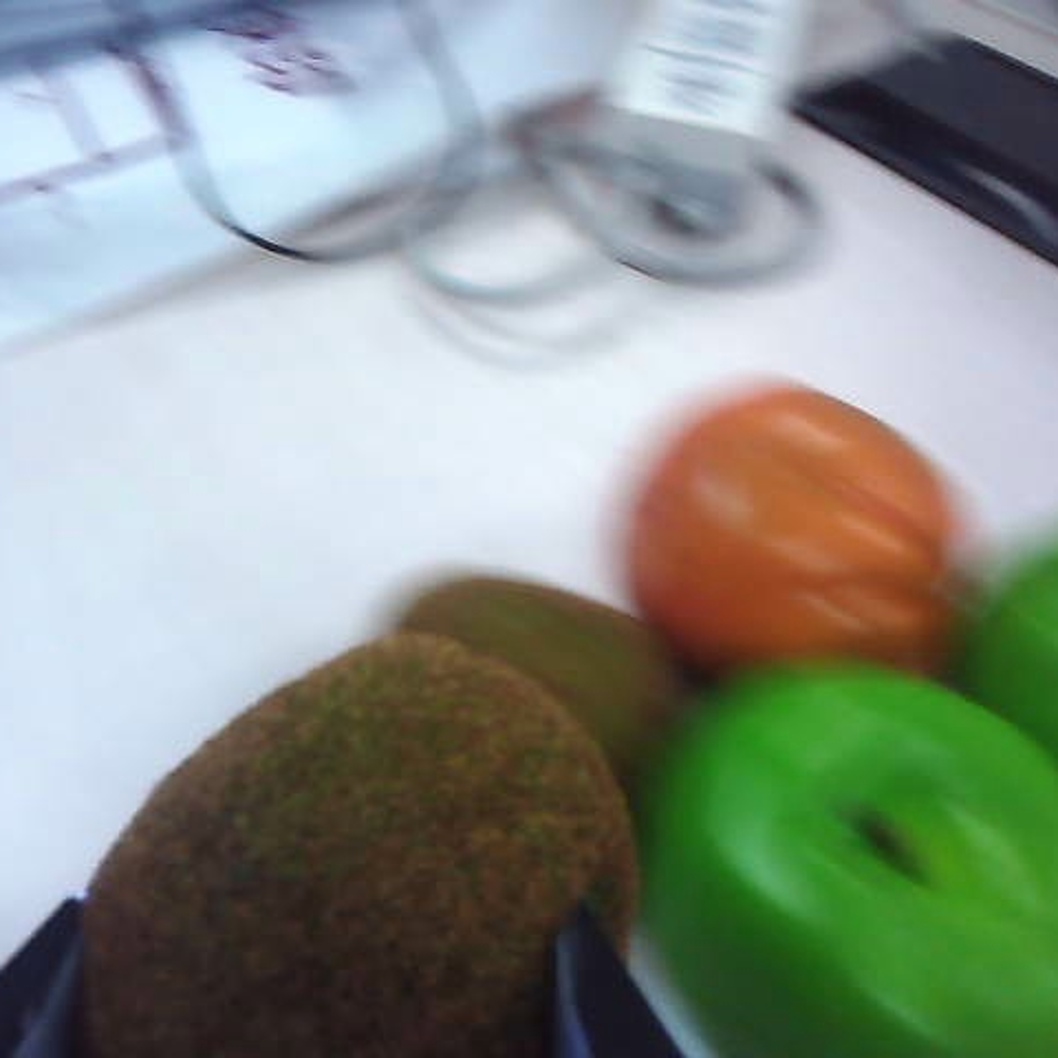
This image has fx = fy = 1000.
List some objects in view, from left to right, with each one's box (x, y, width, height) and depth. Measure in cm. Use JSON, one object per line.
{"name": "gray cable", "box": [172, 0, 313, 264], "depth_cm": 39.0}
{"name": "gray cable", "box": [401, 231, 210, 73], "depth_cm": 37.7}
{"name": "gray cable", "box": [533, 145, 289, 142], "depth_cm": 37.9}
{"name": "orange tomato", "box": [628, 386, 326, 284], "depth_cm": 20.6}

